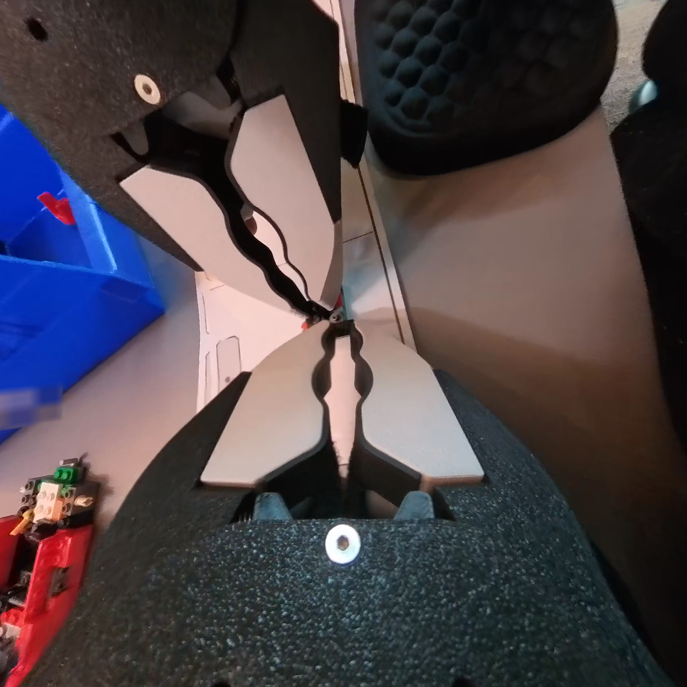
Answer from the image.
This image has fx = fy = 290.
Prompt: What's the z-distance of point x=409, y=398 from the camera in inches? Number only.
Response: 3

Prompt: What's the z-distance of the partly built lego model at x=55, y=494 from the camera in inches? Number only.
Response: 7

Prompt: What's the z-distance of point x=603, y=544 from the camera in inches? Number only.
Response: 4

